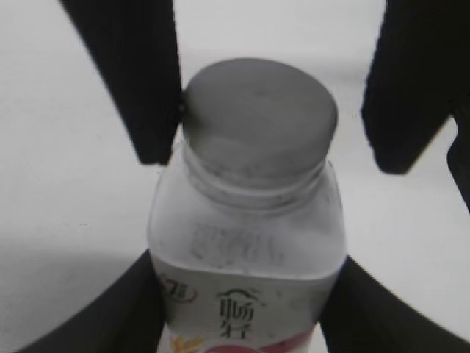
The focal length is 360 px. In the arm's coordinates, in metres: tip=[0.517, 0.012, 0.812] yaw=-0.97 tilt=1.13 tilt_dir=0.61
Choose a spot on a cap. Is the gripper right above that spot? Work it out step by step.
Cap: pixel (261, 117)
Where the gripper would land: (243, 271)
Offset right in the image ≈ 0.004 m
Offset up in the image ≈ 0.008 m
Image right, in the arm's axes = (cos(yaw), sin(yaw)) = (cos(-0.97), sin(-0.97)) = (0.565, -0.825)
Image up, in the arm's axes = (-sin(yaw), cos(yaw)) = (0.825, 0.565)
Move = offset right × image right + offset up × image up = 0.004 × (0.565, -0.825) + 0.008 × (0.825, 0.565) = (0.009, 0.001) m
New position = tip + move = (0.517, 0.012) + (0.009, 0.001) = (0.526, 0.013) m
Length of the move = √(0.009² + 0.001²) = 0.009 m
Lined up (within 0.02 m)? 0.009 < 0.02, so yes
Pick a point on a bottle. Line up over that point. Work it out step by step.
Bottle: pixel (247, 250)
Where the gripper would land: (243, 271)
Offset right in the image ≈ 0.001 m
Offset up in the image ≈ -0.013 m (measured parallel to the ground, though from here the point appears above the landing spot)
Image right, in the arm's axes = (cos(yaw), sin(yaw)) = (cos(-0.97), sin(-0.97)) = (0.565, -0.825)
Image up, in the arm's axes = (-sin(yaw), cos(yaw)) = (0.825, 0.565)
Move = offset right × image right + offset up × image up = 0.001 × (0.565, -0.825) + (-0.013) × (0.825, 0.565) = (-0.010, -0.008) m
New position = tip + move = (0.517, 0.012) + (-0.010, -0.008) = (0.507, 0.004) m
Length of the move = √((-0.010)² + (-0.008)²) = 0.013 m
Lined up to begin with (within 0.02 m)? 0.013 < 0.02, so yes
